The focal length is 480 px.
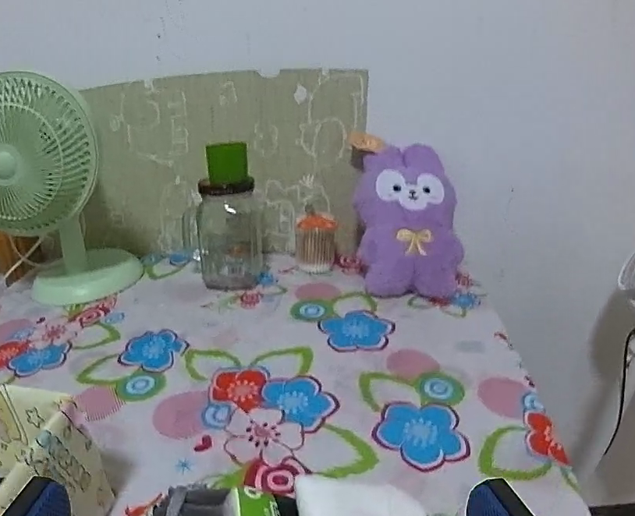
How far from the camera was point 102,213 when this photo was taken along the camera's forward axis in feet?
2.434

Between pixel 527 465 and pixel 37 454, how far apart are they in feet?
1.133

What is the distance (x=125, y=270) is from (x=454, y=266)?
0.456 meters

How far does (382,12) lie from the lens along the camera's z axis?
626 mm

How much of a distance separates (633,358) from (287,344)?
54.2cm

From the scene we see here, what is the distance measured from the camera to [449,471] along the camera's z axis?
0.326 m

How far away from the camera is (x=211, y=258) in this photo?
1.982 feet

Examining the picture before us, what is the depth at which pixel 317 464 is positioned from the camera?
1.095 feet

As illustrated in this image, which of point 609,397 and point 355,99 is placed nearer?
point 355,99

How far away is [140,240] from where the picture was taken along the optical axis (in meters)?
0.757

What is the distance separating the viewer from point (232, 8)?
629 millimetres

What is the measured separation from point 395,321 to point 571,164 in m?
0.415

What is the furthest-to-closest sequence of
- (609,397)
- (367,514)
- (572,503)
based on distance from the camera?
1. (609,397)
2. (572,503)
3. (367,514)

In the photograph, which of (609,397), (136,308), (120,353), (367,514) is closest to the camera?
(367,514)

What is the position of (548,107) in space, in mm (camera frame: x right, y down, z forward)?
(355, -243, 657)

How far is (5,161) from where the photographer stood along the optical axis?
0.470 m

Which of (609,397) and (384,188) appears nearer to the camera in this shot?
(384,188)

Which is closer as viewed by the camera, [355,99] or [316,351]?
[316,351]

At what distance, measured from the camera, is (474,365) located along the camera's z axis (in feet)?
1.518

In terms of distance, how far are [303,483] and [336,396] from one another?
6.58 inches

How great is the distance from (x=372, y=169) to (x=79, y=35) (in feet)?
1.633

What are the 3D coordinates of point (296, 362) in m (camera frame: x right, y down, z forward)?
(-0.021, 0.103, 0.467)

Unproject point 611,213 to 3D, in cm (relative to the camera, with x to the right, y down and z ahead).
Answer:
(49.8, -9.6, 70.5)
